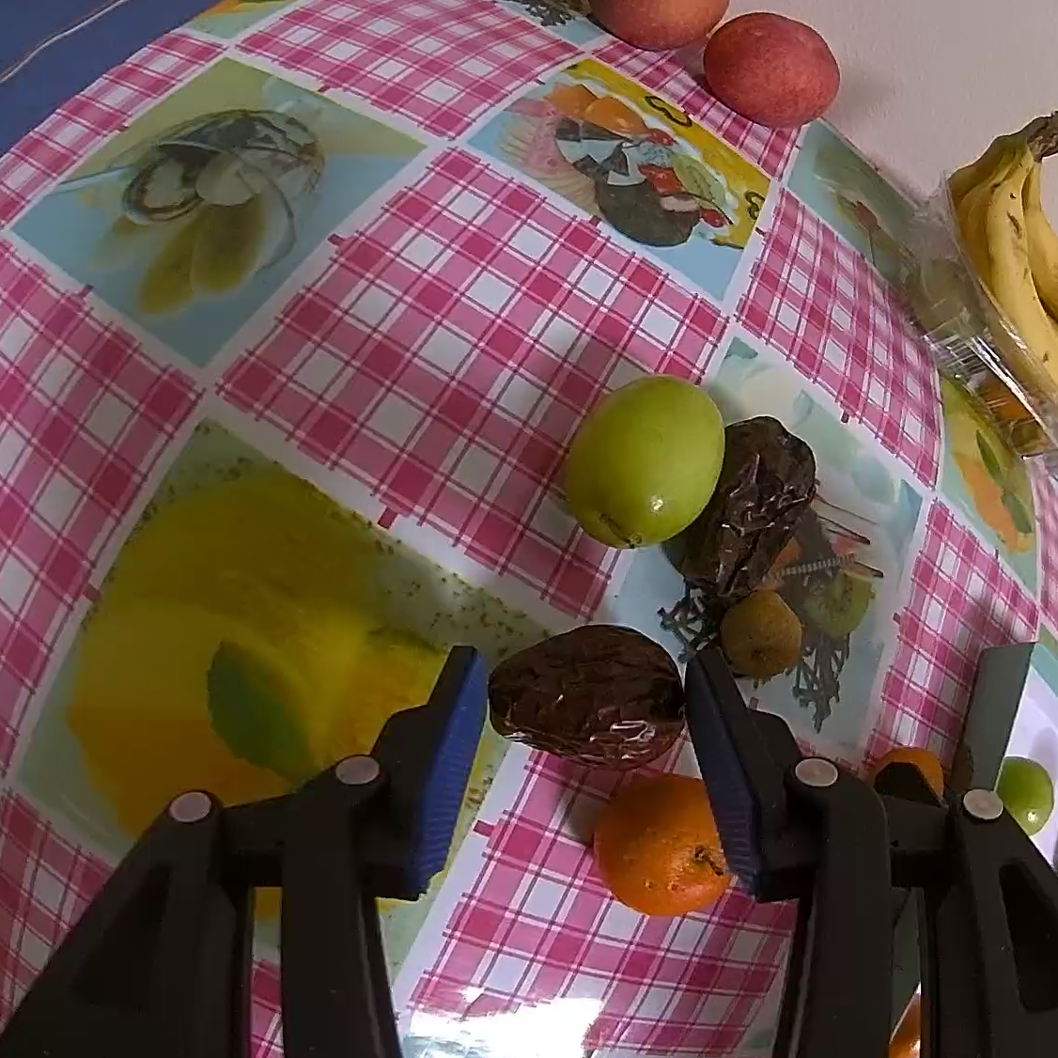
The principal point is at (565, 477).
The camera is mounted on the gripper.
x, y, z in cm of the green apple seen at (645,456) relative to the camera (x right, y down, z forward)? (1.6, -1.2, 13.6)
